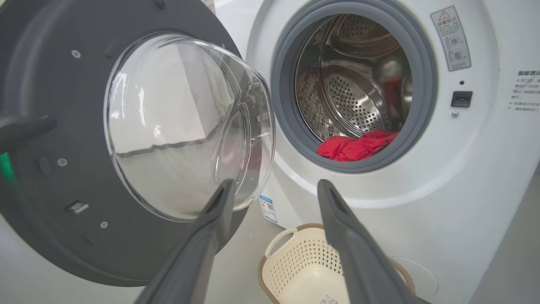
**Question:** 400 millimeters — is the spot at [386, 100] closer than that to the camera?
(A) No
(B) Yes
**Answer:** (A) No

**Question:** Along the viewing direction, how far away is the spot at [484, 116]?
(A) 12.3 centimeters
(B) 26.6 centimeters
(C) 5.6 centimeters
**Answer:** (B) 26.6 centimeters

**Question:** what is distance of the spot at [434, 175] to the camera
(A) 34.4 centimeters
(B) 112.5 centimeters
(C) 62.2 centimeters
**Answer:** (A) 34.4 centimeters

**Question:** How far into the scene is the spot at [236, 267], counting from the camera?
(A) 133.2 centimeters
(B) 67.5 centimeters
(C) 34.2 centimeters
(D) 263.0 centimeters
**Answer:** (B) 67.5 centimeters

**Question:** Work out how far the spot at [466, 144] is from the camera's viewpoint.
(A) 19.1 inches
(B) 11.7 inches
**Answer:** (B) 11.7 inches

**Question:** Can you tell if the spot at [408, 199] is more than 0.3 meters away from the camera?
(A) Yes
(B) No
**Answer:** (A) Yes

